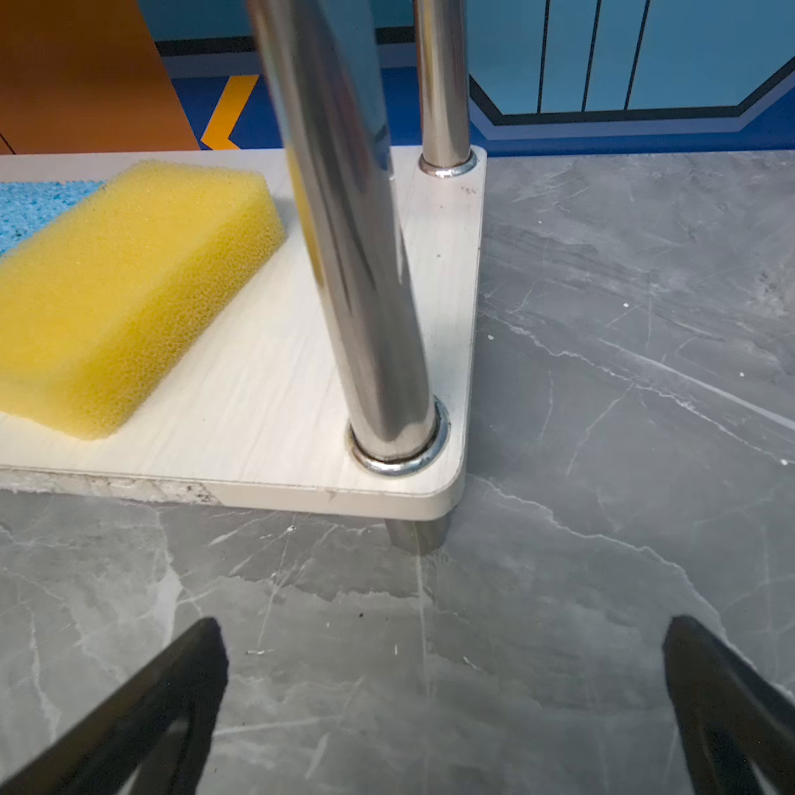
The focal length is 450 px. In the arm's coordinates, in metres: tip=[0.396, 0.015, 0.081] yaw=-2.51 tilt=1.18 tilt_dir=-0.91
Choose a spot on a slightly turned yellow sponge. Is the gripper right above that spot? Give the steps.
Slightly turned yellow sponge: at (58, 335)
Where the gripper would land: (452, 696)
Gap right in the image ≈ -0.110 m
Gap up in the image ≈ 0.073 m
Image right, in the arm's axes = (cos(yaw), sin(yaw)) = (cos(-2.51), sin(-2.51)) = (-0.807, -0.590)
Image up, in the arm's axes = (-sin(yaw), cos(yaw)) = (0.590, -0.807)
Move = gap right × image right + gap up × image up = -0.110 × (-0.807, -0.590) + 0.073 × (0.590, -0.807) = (0.132, 0.006) m
New position = tip + move = (0.396, 0.015) + (0.132, 0.006) = (0.528, 0.021) m
Length of the move = √(0.132² + 0.006²) = 0.132 m
Lined up (within 0.02 m)? 0.132 ≥ 0.02, so no
